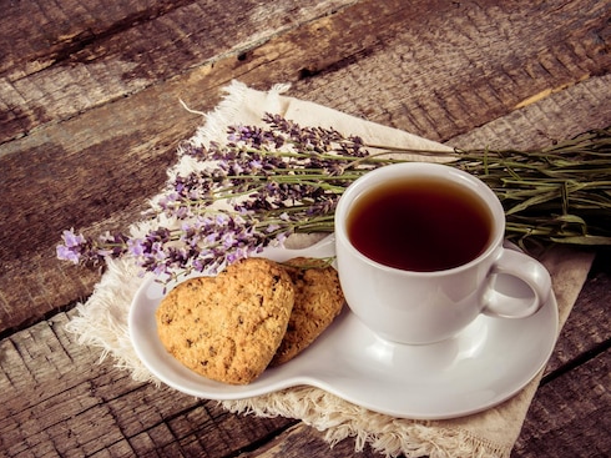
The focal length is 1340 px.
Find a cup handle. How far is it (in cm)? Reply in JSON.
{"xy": [524, 275], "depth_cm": 66.3}
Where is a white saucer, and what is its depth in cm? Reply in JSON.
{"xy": [379, 362], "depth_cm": 70.3}
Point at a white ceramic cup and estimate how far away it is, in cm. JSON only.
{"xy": [442, 287], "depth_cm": 65.3}
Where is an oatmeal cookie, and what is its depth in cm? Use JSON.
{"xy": [228, 320], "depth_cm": 69.4}
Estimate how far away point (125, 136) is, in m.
0.879
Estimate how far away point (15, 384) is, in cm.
74.1
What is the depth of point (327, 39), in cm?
93.0
